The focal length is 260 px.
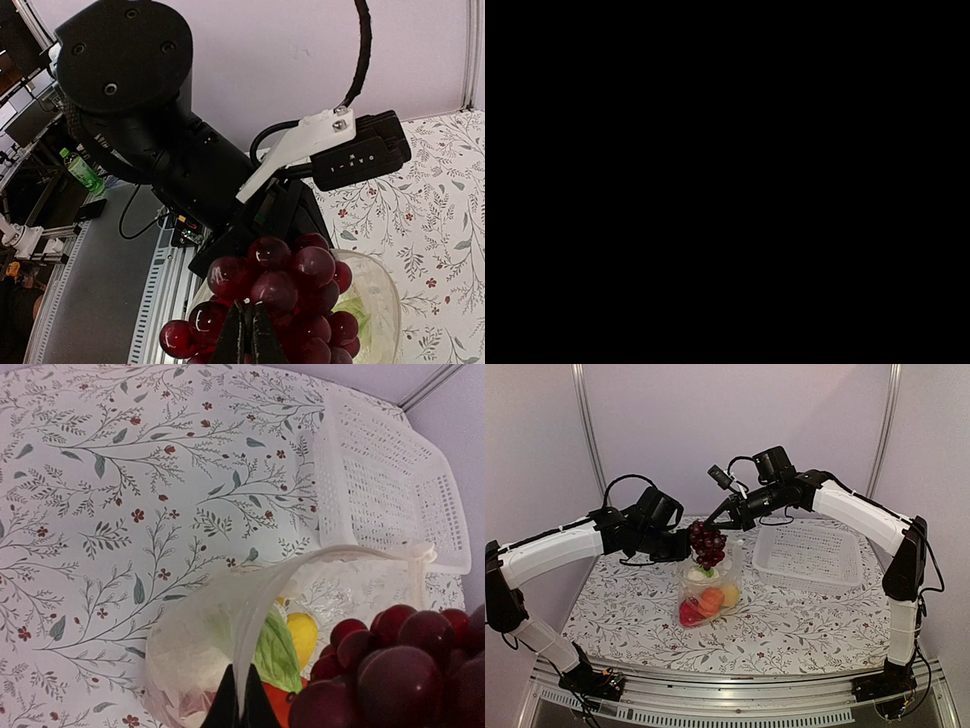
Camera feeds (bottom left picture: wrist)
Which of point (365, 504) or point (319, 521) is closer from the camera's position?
point (319, 521)

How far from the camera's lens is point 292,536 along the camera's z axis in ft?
1.169

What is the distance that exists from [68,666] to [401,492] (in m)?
0.643

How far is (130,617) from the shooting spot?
0.873 ft

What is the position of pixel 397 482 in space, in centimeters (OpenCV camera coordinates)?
(33.8, -12.9, 47.6)

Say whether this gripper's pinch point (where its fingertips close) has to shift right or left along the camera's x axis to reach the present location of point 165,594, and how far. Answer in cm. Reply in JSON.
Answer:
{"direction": "left", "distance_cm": 8.7}

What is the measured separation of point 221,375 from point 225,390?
40mm

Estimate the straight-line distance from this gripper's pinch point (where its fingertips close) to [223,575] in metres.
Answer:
0.217

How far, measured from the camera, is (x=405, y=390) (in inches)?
21.80

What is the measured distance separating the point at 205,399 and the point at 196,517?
0.679 ft

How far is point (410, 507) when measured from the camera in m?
0.471

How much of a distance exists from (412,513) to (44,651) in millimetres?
672

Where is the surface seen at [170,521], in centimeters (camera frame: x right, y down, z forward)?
(-8.6, -2.6, 30.8)

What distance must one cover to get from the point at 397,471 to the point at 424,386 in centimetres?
35.8

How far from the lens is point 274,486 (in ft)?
1.208

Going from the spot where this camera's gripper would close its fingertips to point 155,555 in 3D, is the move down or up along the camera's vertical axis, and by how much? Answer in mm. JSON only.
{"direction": "up", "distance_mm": 37}

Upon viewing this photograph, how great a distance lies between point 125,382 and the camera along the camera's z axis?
0.338 meters

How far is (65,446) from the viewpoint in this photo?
0.937 ft

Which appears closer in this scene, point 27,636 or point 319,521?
point 27,636

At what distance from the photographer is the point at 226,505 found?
1.106ft

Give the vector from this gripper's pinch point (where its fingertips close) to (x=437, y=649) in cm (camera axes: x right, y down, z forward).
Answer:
(7.4, -1.2, -2.2)

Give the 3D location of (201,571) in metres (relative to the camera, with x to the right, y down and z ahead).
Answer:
(-0.047, 0.034, 0.305)

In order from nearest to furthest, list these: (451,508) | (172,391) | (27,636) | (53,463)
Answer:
(27,636) → (53,463) → (172,391) → (451,508)

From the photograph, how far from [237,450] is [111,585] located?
253mm

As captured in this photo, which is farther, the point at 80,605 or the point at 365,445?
the point at 365,445

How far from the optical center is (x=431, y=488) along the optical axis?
447 mm

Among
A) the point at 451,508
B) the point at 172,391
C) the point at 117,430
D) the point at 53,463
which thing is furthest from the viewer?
the point at 451,508
